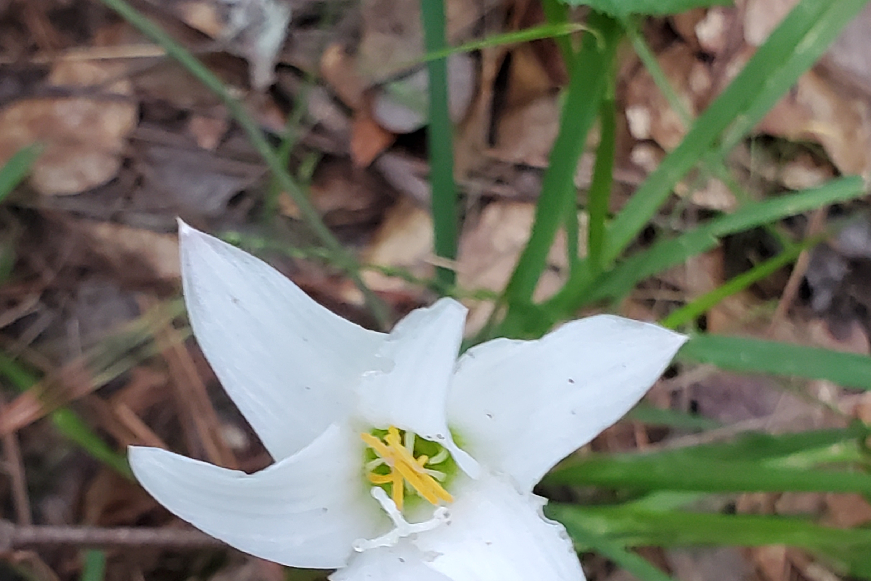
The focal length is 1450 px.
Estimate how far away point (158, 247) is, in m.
0.320
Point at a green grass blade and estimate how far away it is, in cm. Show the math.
Location: (562, 168)
Endpoints: (510, 333), (608, 19)
Apparent size = √((608 − 510)² + (333 − 19)²) = 329 px
True size ≈ 5.2 cm
Distance = focal length × true size / apparent size = 1450 × 5.2 / 329 = 22.9 cm
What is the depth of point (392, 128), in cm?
32.7
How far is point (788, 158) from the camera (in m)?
0.342
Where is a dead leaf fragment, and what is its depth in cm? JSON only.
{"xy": [0, 133], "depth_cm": 32.2}
